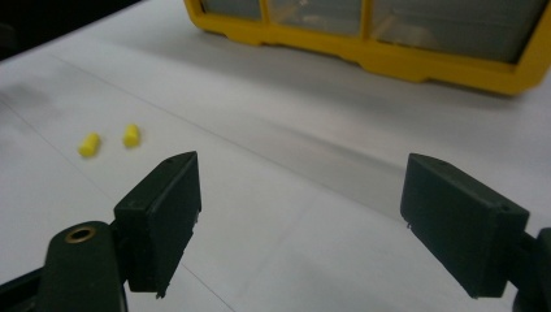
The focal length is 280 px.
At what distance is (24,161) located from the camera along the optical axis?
258 millimetres

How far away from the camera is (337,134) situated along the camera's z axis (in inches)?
8.74

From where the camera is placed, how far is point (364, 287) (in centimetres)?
14.3

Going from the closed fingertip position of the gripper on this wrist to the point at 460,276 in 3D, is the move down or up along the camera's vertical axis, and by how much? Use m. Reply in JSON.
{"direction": "down", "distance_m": 0.024}

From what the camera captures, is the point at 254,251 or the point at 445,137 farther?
the point at 445,137

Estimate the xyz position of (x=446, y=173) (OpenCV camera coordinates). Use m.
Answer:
(0.050, 0.005, 0.082)

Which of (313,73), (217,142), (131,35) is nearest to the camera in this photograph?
(217,142)

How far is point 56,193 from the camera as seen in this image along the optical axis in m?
0.225

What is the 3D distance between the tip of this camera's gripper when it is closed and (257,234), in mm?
75

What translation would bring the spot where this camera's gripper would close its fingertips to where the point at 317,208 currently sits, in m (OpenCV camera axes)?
(0.018, 0.025, 0.066)

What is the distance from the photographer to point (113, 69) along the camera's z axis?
14.40 inches

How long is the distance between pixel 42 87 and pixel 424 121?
441mm

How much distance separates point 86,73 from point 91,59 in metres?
0.044

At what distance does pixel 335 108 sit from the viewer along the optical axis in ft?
0.800

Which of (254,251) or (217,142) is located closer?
(254,251)

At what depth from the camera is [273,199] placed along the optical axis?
18.9 centimetres

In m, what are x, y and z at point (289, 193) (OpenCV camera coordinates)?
(0.010, 0.025, 0.191)

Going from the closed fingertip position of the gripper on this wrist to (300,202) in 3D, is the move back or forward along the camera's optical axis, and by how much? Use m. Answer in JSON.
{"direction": "forward", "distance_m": 0.072}

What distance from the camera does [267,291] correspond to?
14.9cm

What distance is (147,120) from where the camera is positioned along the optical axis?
10.83 inches

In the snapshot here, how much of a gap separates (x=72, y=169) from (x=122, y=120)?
6.6cm

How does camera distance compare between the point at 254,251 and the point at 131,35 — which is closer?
the point at 254,251

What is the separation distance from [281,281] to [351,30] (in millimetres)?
235

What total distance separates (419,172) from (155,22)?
503 mm

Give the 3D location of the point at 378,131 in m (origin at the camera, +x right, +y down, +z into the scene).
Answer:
(0.080, -0.019, 0.217)

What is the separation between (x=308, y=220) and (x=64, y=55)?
1.515 feet

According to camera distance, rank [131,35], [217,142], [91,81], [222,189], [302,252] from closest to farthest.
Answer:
[302,252]
[222,189]
[217,142]
[91,81]
[131,35]
